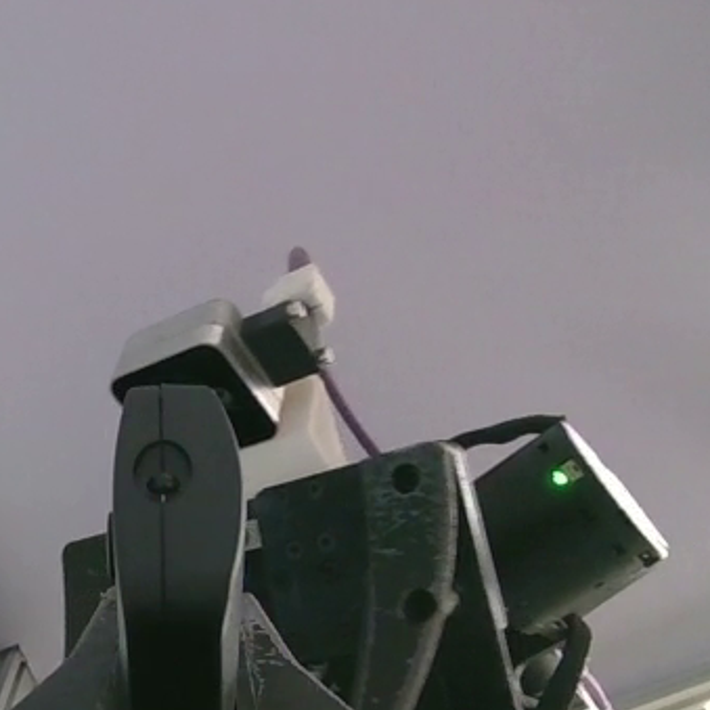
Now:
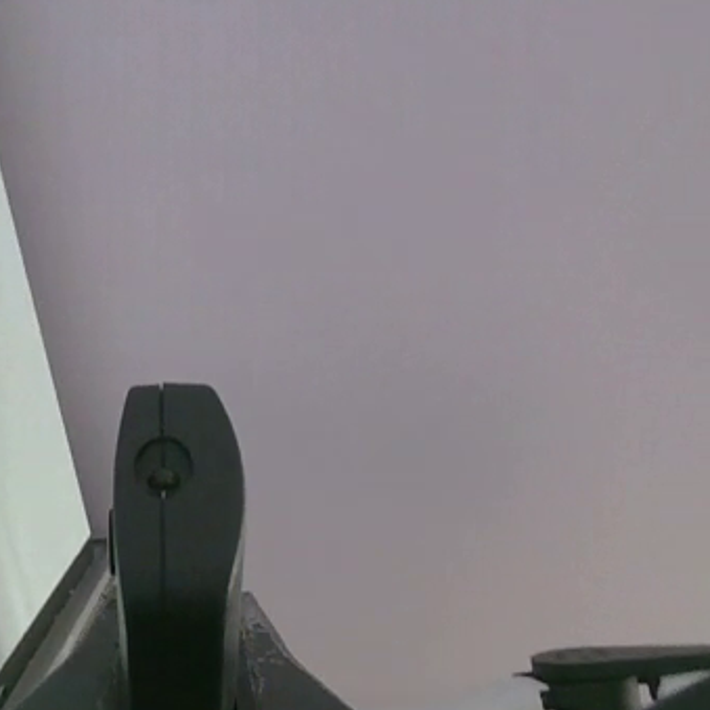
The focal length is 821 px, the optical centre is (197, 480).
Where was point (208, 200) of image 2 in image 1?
[25, 305]
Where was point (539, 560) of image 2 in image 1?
hidden
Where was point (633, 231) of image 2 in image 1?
[423, 256]
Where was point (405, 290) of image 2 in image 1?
hidden
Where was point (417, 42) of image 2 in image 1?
[187, 126]
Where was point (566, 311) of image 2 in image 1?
[384, 339]
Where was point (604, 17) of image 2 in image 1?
[346, 76]
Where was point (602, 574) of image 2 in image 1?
hidden
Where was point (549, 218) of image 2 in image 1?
[347, 259]
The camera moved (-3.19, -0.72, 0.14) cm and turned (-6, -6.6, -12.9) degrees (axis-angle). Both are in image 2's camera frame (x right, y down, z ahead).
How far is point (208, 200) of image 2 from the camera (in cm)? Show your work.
In image 1: (25, 305)
Lens distortion: small
Corrected for the turn = (25, 305) rotated by (6, 6.6, 12.9) degrees = (171, 192)
Parallax in x = 171 − 208 = -37 px
Pixels from centre = 171 − 197 = -26 px
Depth = (focal length × move right − pixels from centre × move ahead) ÷ parallax = (821 × (-3.19) − (-26) × 0.14) ÷ (-37) = (-2618.99 − (-3.64)) ÷ (-37) = -2615.35 ÷ (-37) = 70.7 cm
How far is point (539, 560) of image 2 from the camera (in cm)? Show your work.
In image 1: hidden, so can't triangulate
Estimated depth ≈ 76.2 cm
